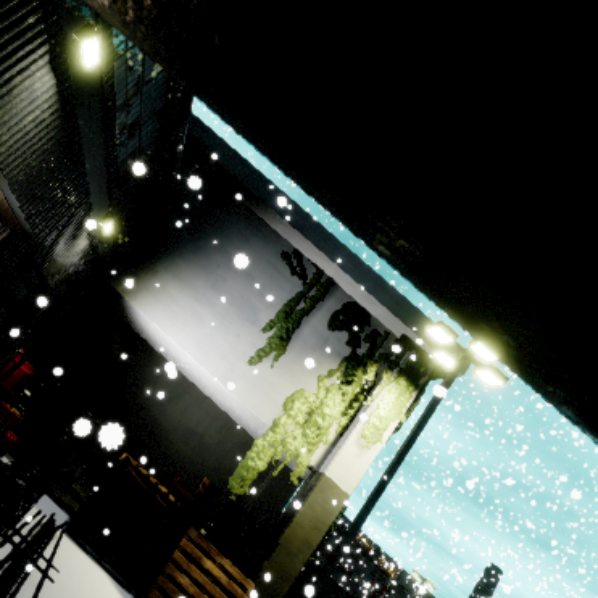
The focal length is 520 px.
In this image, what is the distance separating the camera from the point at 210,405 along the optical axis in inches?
750

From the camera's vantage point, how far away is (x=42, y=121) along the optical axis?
618 centimetres

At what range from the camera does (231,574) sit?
38.5ft

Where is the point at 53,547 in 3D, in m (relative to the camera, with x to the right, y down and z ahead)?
(-4.51, 4.52, 9.26)

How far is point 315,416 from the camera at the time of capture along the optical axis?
1590 centimetres

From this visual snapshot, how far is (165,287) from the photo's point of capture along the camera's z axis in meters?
15.5

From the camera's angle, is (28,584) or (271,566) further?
(271,566)

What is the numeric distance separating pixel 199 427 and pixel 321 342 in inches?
229

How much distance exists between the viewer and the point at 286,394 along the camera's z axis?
52.3 feet

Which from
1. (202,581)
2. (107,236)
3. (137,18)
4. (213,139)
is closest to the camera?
(137,18)

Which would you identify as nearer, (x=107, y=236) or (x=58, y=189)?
(x=58, y=189)

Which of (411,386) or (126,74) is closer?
(126,74)

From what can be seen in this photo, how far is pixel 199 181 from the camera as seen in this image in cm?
566

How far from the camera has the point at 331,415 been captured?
16028mm

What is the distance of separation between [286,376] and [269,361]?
659mm

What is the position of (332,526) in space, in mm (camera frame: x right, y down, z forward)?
(831, 6242, 15028)

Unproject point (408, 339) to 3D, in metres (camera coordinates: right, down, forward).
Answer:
(3.36, 1.21, 17.08)

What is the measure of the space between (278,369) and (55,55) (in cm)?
1187

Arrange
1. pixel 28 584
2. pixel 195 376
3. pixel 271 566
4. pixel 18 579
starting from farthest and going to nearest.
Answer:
pixel 195 376, pixel 271 566, pixel 28 584, pixel 18 579

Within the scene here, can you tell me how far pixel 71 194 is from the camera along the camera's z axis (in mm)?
8579

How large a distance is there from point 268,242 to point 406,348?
18.1 feet

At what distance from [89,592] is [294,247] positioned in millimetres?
11165

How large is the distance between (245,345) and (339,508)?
206 inches
